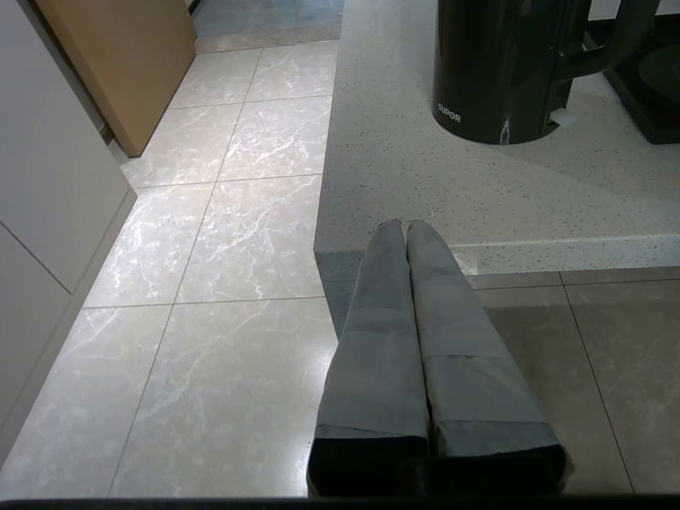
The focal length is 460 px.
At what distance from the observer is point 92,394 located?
132.5 centimetres

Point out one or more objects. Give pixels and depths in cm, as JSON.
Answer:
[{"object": "kettle", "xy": [506, 71], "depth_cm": 39.8}]

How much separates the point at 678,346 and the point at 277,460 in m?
1.099

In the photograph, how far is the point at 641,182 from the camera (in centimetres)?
39.6

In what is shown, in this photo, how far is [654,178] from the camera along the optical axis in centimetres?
39.6

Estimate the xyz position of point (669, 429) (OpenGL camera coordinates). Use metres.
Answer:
(0.793, -0.421, -1.052)

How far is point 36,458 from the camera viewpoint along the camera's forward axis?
1229mm

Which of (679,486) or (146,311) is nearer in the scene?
(679,486)

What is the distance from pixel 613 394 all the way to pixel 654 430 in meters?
0.115

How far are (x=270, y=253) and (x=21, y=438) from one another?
34.32 inches

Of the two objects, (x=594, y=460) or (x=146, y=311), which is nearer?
(x=594, y=460)

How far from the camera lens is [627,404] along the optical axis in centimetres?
110.8

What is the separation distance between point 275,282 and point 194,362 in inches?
13.84

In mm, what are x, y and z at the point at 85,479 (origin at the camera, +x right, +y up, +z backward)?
(-632, -559, -1168)

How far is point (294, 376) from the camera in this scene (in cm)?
128.0

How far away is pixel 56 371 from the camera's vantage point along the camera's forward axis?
4.580 ft

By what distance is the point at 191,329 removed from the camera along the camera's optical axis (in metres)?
1.436
